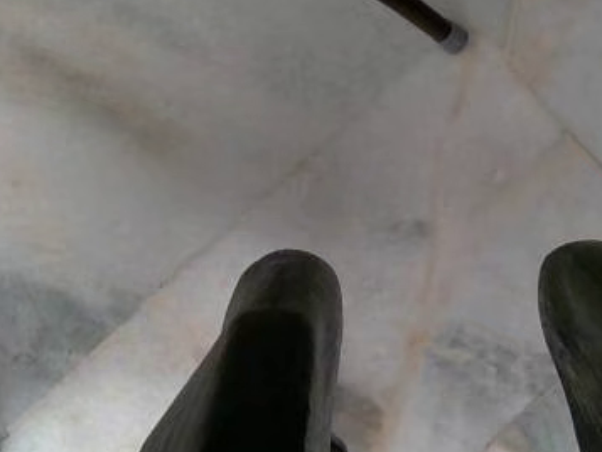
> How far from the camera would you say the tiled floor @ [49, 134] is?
About 64.4 cm
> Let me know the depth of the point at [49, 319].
About 64.2 cm
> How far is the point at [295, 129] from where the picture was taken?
About 64.0 cm
